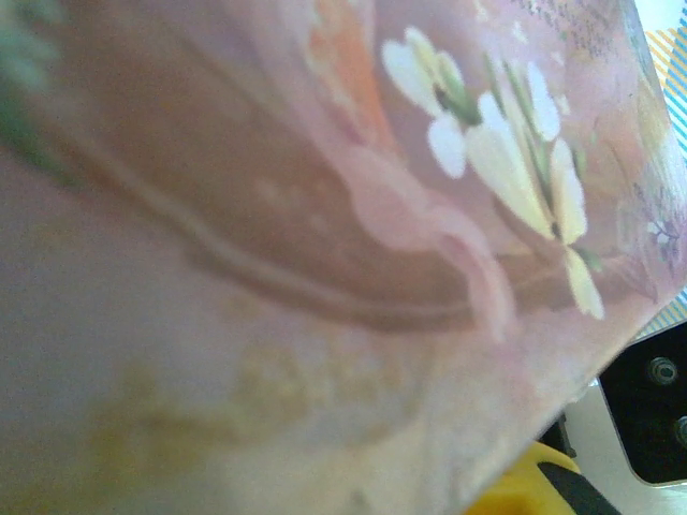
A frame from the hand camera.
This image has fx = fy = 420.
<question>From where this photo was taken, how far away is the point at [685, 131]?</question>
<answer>around 55.4 cm</answer>
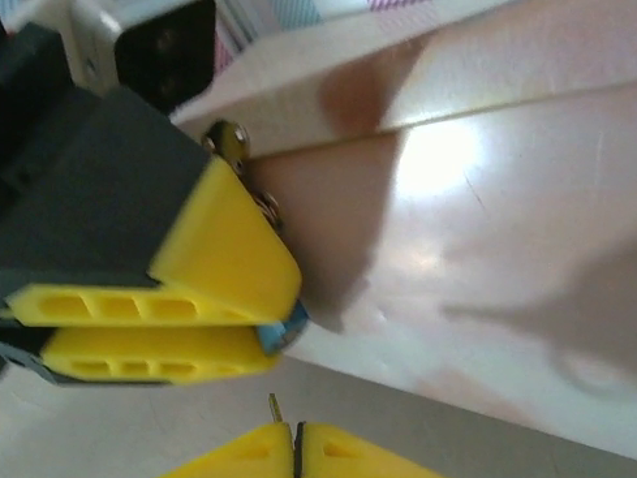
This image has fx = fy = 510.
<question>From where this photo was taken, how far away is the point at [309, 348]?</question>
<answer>around 16.4 cm</answer>
